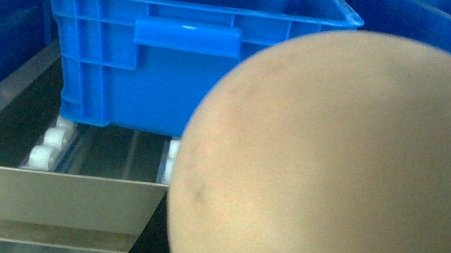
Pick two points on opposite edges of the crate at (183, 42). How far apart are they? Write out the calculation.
True size ≈ 31.4 cm
Endpoints: (62, 55), (361, 23)
Apparent size = sqrt((361 - 62)^2 + (55 - 23)^2) = 301 px
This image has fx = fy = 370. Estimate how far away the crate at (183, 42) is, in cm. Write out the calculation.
Distance = focal length * true size / apparent size = 370 * 31.4 / 301 = 38.6 cm
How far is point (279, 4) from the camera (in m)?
0.769
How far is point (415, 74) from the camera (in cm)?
7.8
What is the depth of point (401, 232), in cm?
6.2
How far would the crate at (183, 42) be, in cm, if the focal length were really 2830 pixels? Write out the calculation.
Distance = focal length * true size / apparent size = 2830 * 31.4 / 301 = 295.2 cm
